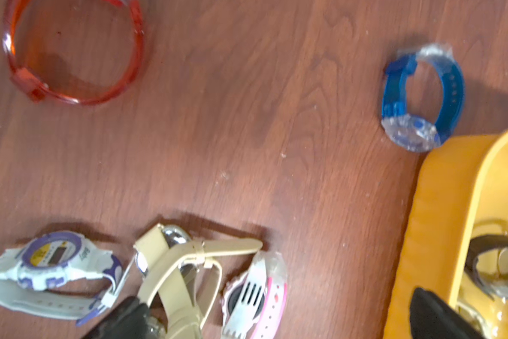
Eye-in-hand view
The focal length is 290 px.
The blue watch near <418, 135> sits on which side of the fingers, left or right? Right, that's it.
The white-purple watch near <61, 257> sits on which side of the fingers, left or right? Left, that's it.
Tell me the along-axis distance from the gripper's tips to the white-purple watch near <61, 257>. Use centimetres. Approximately 5.0 centimetres.
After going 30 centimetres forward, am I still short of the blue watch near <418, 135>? No
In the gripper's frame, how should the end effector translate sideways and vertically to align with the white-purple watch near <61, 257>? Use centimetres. Move 12.1 centimetres to the left and 3.7 centimetres down.
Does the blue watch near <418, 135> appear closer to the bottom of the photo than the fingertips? No.
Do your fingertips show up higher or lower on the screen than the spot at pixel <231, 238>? In the photo, the fingertips appear lower than the spot at pixel <231, 238>.
